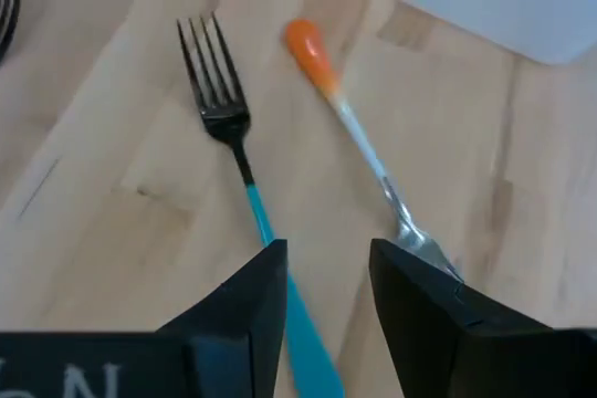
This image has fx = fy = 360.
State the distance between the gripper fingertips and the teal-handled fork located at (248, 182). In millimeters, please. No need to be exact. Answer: 89 millimeters
